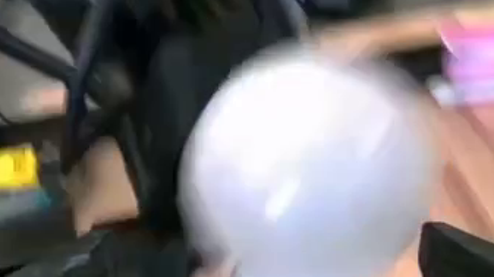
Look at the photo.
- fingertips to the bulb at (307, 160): 0.9 in.
